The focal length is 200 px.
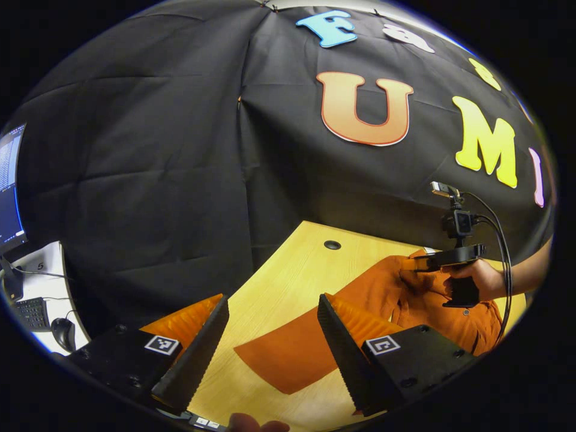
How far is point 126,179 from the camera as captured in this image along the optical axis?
0.360 meters

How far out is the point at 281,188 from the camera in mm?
626

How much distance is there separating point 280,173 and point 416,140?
1.463ft

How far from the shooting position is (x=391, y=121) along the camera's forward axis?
43.8cm

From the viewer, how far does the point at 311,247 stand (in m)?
0.491

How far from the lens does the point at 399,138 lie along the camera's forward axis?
442mm

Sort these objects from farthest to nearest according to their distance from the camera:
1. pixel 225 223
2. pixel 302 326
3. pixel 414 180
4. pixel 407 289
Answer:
pixel 225 223, pixel 414 180, pixel 407 289, pixel 302 326

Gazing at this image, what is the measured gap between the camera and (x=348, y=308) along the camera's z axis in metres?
0.112

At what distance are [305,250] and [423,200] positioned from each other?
0.388 m

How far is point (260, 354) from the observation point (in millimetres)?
199

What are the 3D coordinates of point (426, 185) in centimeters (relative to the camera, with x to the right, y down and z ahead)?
(40.2, -10.2, 44.2)

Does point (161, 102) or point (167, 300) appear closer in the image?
point (161, 102)

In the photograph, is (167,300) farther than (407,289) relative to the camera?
Yes

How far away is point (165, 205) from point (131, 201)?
0.104 meters

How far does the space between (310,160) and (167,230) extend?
1.587ft

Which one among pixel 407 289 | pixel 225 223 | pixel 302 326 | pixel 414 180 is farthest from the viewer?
pixel 225 223

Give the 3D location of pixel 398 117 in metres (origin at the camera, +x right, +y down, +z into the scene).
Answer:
(0.329, -0.330, 0.427)

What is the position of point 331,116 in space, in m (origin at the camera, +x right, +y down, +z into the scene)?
(0.133, -0.338, 0.492)

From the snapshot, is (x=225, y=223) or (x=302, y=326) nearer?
(x=302, y=326)

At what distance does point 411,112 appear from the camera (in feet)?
1.334

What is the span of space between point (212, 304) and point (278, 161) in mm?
549

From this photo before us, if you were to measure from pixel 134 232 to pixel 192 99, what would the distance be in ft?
1.540

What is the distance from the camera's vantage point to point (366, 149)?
0.482 m
